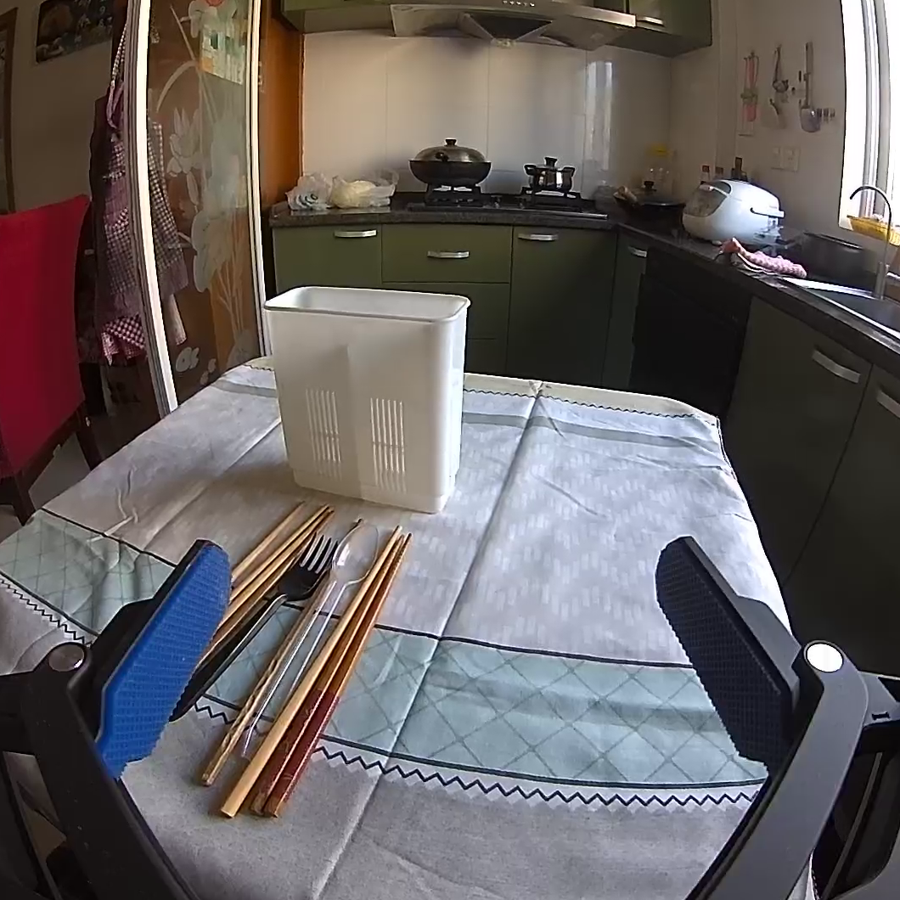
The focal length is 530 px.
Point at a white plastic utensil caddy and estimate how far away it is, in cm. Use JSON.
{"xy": [367, 362], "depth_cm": 36.1}
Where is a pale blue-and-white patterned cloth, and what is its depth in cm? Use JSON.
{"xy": [527, 765], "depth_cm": 21.6}
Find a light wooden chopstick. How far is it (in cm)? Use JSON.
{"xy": [272, 788], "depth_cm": 19.6}
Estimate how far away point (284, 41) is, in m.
1.75
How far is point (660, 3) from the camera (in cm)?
152.5
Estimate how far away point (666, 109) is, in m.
2.08
